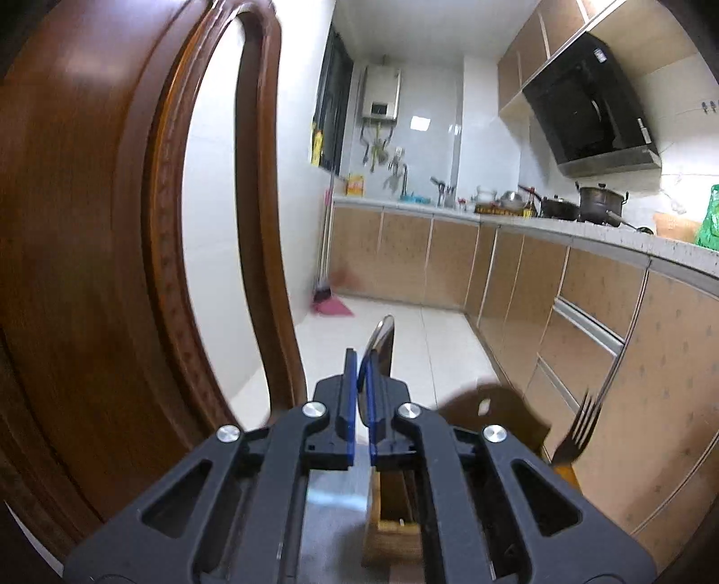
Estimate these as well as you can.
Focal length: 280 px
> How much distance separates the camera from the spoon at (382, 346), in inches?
4.8 inches or so.
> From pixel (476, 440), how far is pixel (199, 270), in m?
My estimate is 0.790 meters.
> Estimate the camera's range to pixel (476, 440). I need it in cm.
I'd estimate 6.8 centimeters.
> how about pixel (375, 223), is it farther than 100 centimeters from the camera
Yes.
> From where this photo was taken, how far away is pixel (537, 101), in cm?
Close to 120.8 centimeters.
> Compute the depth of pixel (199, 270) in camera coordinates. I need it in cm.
Depth: 68.4 centimeters.
